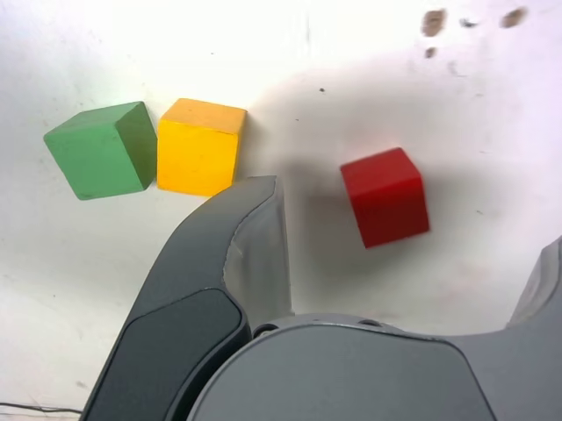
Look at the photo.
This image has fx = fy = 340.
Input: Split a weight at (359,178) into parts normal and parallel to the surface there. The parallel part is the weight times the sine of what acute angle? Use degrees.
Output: 88 degrees
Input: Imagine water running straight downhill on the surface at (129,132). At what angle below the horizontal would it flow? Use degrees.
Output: 89 degrees
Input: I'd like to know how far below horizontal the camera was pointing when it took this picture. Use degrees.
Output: 57 degrees
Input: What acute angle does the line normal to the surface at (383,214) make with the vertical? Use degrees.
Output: 3 degrees
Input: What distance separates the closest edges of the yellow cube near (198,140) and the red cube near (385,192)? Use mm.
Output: 63 mm
